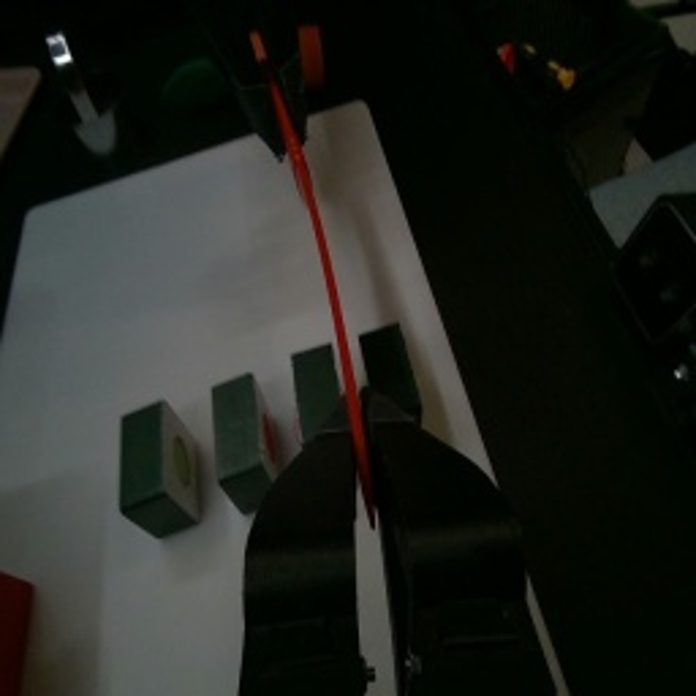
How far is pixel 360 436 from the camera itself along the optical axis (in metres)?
0.110

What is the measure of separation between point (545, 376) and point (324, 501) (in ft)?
0.484

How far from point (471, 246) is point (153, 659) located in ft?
0.696

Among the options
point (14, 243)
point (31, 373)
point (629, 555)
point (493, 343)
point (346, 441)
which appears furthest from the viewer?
point (14, 243)

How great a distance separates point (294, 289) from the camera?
0.239 meters

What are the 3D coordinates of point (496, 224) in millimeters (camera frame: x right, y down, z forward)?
(83, -53, 238)

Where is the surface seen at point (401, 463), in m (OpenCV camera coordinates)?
(0.011, 0.019, 0.094)

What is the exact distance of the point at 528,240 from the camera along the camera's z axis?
0.229 m

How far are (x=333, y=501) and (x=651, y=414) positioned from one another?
0.165 m

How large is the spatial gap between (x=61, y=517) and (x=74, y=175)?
21.8 cm

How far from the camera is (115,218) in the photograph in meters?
0.293

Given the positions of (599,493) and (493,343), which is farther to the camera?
(493,343)

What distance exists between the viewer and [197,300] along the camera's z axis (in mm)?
247

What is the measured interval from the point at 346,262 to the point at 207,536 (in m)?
0.130

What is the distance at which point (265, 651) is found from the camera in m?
0.068

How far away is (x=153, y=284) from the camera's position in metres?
0.259

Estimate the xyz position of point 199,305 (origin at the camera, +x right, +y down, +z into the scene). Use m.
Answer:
(-0.088, -0.019, 0.245)

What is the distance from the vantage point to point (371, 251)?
242 mm

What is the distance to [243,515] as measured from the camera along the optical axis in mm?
188

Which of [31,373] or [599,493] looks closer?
[599,493]

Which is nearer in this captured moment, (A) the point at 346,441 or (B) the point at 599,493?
(A) the point at 346,441

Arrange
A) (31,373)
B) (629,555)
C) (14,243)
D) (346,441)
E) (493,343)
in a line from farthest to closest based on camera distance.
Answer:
(14,243) → (31,373) → (493,343) → (629,555) → (346,441)

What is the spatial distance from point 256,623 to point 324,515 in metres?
0.018
